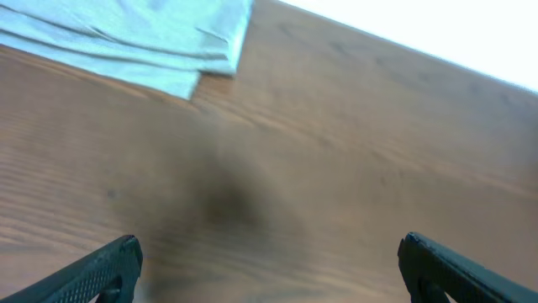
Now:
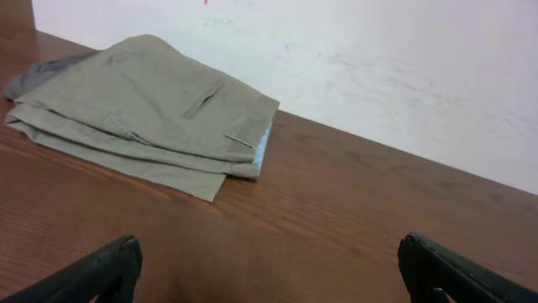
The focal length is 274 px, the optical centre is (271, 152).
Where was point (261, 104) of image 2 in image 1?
out of view
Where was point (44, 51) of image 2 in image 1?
out of view
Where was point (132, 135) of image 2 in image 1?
[94, 30]
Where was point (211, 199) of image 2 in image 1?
[187, 97]
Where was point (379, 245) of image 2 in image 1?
[346, 135]
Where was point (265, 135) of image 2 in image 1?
[241, 24]
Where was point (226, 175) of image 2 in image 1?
[200, 72]
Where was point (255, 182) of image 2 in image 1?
[231, 78]
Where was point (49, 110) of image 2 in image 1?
out of view
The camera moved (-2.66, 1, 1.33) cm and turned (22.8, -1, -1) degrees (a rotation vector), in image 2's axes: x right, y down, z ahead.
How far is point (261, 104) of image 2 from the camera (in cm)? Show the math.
In image 1: out of view, so can't triangulate
Depth ≈ 47.3 cm
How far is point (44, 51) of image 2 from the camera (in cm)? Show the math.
In image 1: out of view, so can't triangulate
Depth ≈ 50.6 cm
